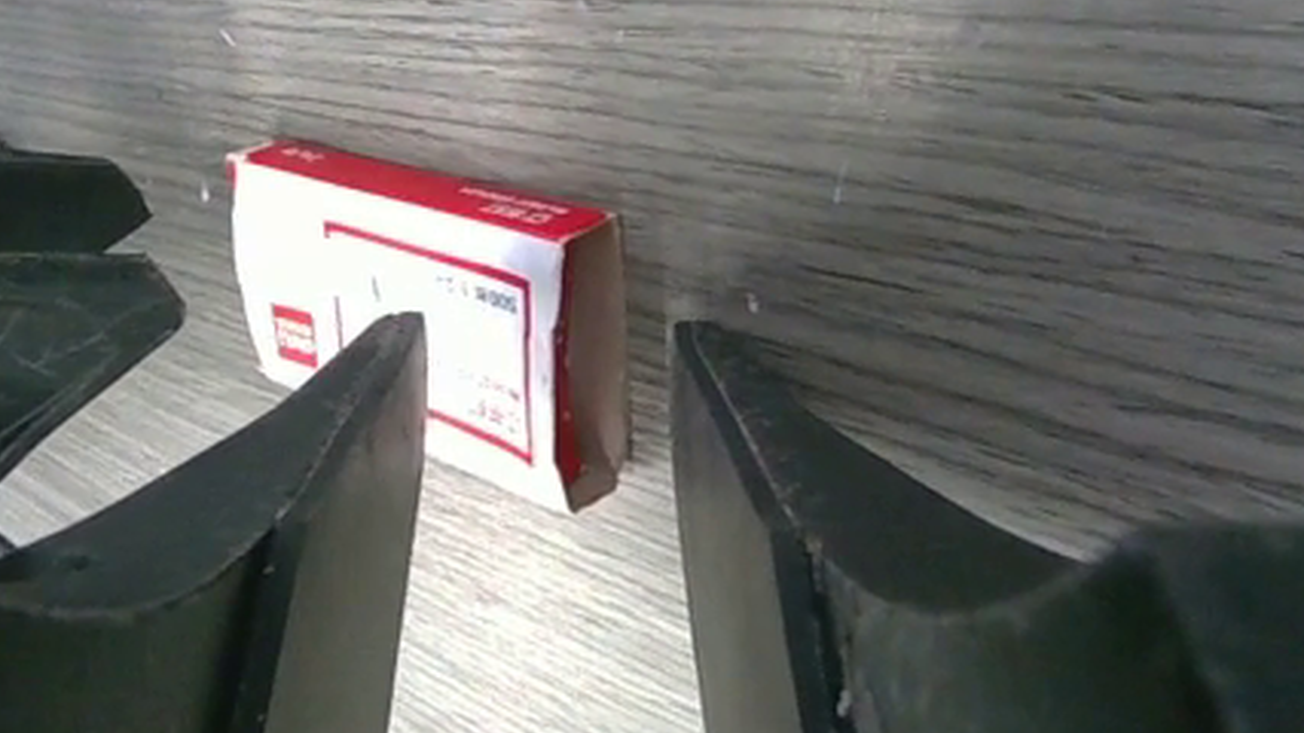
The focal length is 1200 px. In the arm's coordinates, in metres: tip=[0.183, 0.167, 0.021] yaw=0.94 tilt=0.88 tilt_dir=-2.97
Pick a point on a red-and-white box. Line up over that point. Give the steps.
Red-and-white box: pixel (346, 236)
Going straight down, the gripper lands at: (556, 342)
Offset right in the image ≈ -0.040 m
Offset up in the image ≈ 0.006 m
Image right, in the arm's axes = (cos(yaw), sin(yaw)) = (cos(0.94), sin(0.94)) = (0.590, 0.808)
Image up, in the arm's axes = (-sin(yaw), cos(yaw)) = (-0.808, 0.590)
Move = offset right · image right + offset up · image up = -0.040 · (0.590, 0.808) + 0.006 · (-0.808, 0.590) = (-0.028, -0.029) m
New position = tip + move = (0.183, 0.167) + (-0.028, -0.029) = (0.155, 0.138) m
Distance to move = √((-0.028)² + (-0.029)²) = 0.040 m
Lined up to begin with (within 0.02 m)? 0.040 ≥ 0.02, so no
